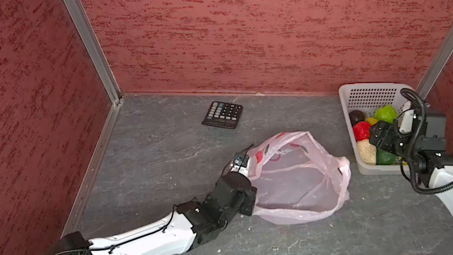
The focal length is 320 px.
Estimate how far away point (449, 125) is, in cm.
108.2
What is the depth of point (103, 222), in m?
0.92
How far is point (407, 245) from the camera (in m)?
0.88
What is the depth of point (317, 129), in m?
1.15
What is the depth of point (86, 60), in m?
1.08
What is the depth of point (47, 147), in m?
0.86
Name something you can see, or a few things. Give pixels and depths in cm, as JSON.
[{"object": "black calculator", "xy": [224, 114], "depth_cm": 115.3}]
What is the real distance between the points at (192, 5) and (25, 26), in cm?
44.0
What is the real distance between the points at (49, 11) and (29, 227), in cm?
57.5
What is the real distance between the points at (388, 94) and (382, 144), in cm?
44.2
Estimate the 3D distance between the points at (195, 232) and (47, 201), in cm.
53.8
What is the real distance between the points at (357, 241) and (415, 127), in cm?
38.1
